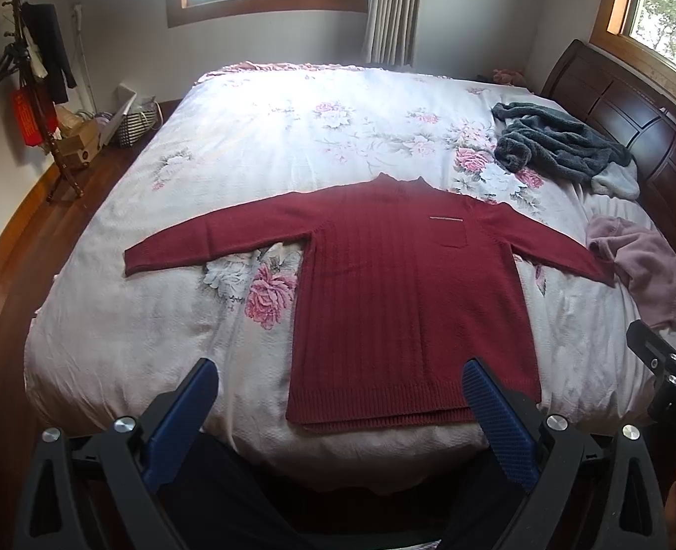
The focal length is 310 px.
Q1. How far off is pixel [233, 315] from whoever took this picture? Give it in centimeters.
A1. That's 53.3 centimeters.

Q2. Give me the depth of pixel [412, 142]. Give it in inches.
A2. Looks like 37.5 inches.

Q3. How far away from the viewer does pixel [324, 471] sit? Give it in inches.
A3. 17.8 inches, roughly.

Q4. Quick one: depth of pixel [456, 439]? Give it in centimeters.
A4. Its depth is about 43.0 centimeters.

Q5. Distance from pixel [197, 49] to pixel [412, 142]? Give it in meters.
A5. I get 1.908 meters.

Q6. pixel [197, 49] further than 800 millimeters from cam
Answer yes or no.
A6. Yes.

